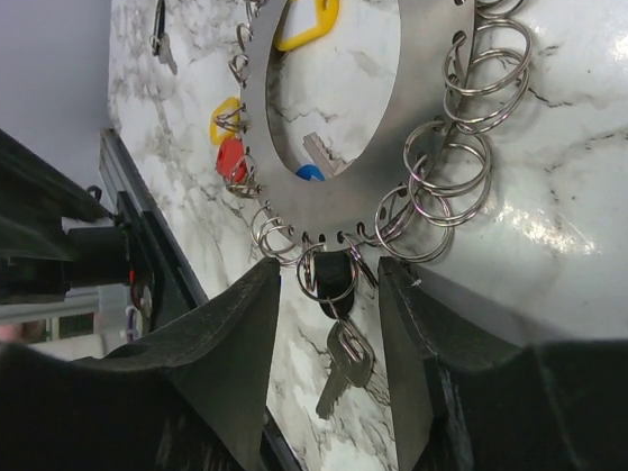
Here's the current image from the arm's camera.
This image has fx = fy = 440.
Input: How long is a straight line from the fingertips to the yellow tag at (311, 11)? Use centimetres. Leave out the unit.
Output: 10.7
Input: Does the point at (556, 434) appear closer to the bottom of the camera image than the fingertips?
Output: yes
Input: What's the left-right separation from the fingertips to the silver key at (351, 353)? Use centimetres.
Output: 0.8 to the right
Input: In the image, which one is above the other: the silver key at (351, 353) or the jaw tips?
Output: the jaw tips
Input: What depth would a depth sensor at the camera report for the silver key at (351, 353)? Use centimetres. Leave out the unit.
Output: 17.2
